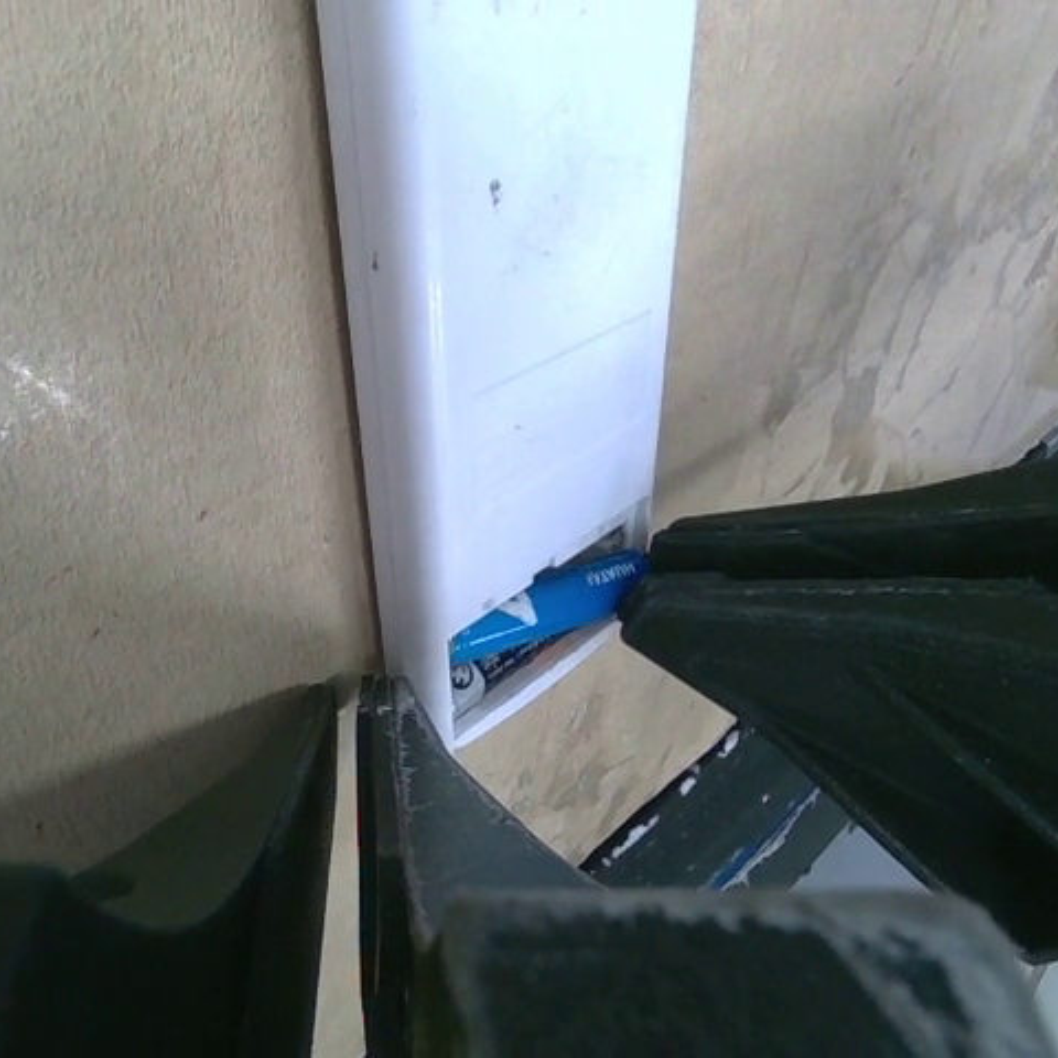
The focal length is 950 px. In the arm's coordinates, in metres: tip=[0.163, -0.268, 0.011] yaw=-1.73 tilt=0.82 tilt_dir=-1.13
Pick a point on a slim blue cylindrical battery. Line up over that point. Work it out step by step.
Slim blue cylindrical battery: pixel (574, 596)
Where the gripper would land: (341, 680)
Offset right in the picture ≈ 0.035 m
Offset up in the picture ≈ 0.011 m
Picture right, in the arm's axes = (cos(yaw), sin(yaw)) = (cos(-1.73), sin(-1.73)) = (-0.159, -0.987)
Picture up, in the arm's axes = (-sin(yaw), cos(yaw)) = (0.987, -0.159)
Move = offset right × picture right + offset up × picture up = 0.035 × (-0.159, -0.987) + 0.011 × (0.987, -0.159) = (0.005, -0.036) m
Goal = tip + move = (0.163, -0.268) + (0.005, -0.036) = (0.168, -0.304) m
Distance to move = √(0.005² + (-0.036)²) = 0.036 m
Lined up already (within 0.02 m)? 0.036 ≥ 0.02, so no
